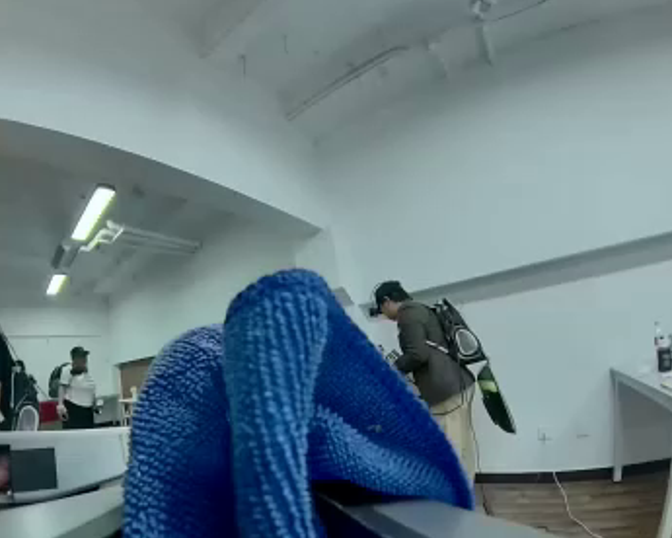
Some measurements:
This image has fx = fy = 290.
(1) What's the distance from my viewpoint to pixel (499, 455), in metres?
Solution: about 1.81 m
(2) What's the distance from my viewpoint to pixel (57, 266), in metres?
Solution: about 3.02 m
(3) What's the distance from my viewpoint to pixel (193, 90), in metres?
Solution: about 1.63 m
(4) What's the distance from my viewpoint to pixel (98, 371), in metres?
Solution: about 4.70 m
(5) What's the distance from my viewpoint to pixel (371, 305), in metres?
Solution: about 2.41 m
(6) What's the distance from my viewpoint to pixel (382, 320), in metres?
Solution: about 2.45 m
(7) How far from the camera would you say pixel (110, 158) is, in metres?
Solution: about 1.12 m
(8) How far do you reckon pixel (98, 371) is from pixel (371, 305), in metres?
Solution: about 6.06 m
